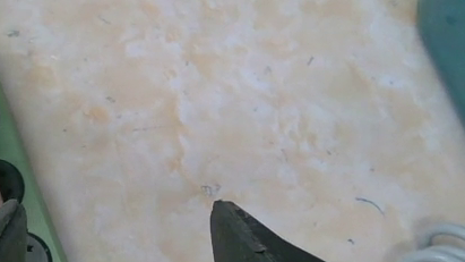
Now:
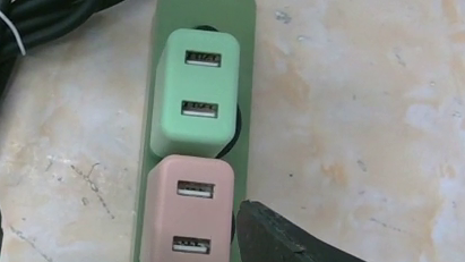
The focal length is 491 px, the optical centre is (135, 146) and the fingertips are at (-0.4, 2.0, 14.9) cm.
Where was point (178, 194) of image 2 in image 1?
out of view
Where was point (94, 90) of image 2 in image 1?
out of view
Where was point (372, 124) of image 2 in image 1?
[105, 69]
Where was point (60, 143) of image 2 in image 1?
out of view
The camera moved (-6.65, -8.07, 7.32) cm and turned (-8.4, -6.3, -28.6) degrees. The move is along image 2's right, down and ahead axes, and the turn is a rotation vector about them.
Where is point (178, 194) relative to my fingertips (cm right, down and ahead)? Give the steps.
Same point in image 1: out of view, so can't triangulate
Depth by eye ~ 16.0 cm
Right of the camera = (x - centre x) * depth / focal length = (178 - 135) * 16.0 / 491 = 1.4 cm
Down from the camera = (y - centre y) * depth / focal length = (194 - 146) * 16.0 / 491 = 1.6 cm
From the fingertips = (right, down, depth) - fingertips = (1.4, 1.6, 16.0) - (-0.4, 2.0, 14.9) = (1.8, -0.4, 1.1) cm
Between the fingers? maybe
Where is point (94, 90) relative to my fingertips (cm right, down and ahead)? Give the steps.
Same point in image 1: out of view, so can't triangulate
Depth by eye ~ 24.3 cm
Right of the camera = (x - centre x) * depth / focal length = (94 - 135) * 24.3 / 491 = -2.0 cm
Down from the camera = (y - centre y) * depth / focal length = (90 - 146) * 24.3 / 491 = -2.8 cm
From the fingertips = (right, down, depth) - fingertips = (-2.0, -2.8, 24.3) - (-0.4, 2.0, 14.9) = (-1.6, -4.8, 9.4) cm
Between the fingers? no
